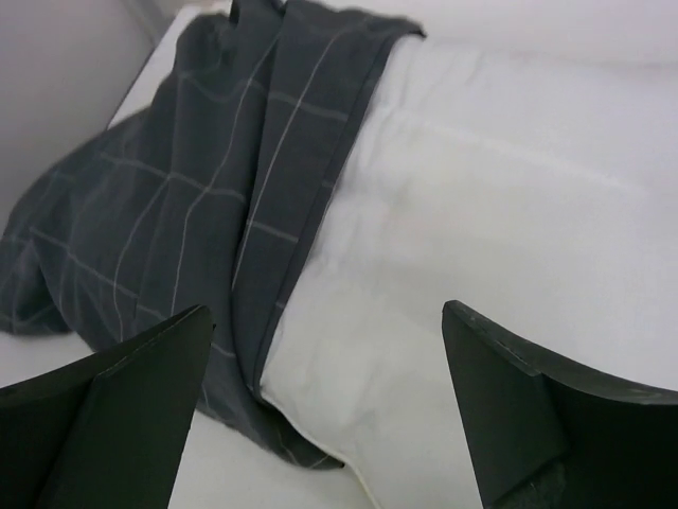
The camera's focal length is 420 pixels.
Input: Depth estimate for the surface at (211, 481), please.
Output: 31.7 centimetres
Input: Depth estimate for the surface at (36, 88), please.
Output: 58.0 centimetres
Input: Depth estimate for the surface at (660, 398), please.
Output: 6.1 centimetres
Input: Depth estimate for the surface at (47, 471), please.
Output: 6.6 centimetres
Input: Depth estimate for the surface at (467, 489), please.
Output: 20.4 centimetres
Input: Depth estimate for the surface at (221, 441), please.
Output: 32.8 centimetres
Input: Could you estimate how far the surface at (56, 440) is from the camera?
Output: 6.8 centimetres
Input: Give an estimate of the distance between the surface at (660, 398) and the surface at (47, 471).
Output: 9.5 centimetres
